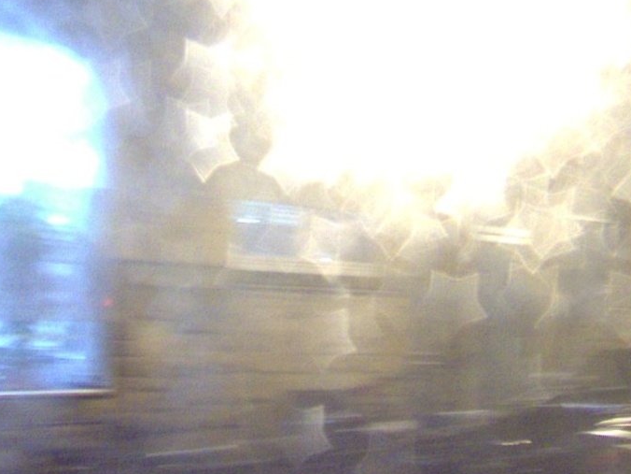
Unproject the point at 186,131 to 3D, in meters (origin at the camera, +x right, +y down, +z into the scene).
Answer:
(-1.17, -0.91, 8.36)

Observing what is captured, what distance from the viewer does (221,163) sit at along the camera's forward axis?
28.1 feet

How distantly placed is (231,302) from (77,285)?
152 centimetres

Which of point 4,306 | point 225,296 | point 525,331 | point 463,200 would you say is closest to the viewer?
point 4,306

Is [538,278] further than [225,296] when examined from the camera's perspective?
Yes

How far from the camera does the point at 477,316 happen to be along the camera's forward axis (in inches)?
415

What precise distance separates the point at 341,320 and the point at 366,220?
112cm

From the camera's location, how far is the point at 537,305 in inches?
454

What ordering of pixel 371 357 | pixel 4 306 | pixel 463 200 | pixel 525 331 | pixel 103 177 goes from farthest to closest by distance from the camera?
pixel 525 331 > pixel 463 200 > pixel 371 357 > pixel 103 177 > pixel 4 306

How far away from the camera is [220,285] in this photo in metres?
8.41

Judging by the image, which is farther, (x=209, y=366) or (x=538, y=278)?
(x=538, y=278)

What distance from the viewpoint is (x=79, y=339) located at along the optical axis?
8129 mm

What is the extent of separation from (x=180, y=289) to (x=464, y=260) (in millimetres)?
3357

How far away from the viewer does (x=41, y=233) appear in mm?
7362

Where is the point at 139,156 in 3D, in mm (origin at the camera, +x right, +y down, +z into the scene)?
(-1532, -672, 8039)

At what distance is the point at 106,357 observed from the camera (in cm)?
768

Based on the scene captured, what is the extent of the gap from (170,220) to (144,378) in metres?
1.37

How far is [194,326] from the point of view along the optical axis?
8.23 metres

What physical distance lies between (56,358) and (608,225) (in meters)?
7.60

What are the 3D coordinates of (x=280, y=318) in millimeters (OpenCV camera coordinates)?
(-343, 741, 8819)

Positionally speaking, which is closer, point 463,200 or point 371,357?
point 371,357

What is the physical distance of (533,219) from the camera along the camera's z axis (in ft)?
37.8

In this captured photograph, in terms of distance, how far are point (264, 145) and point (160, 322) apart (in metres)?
2.11
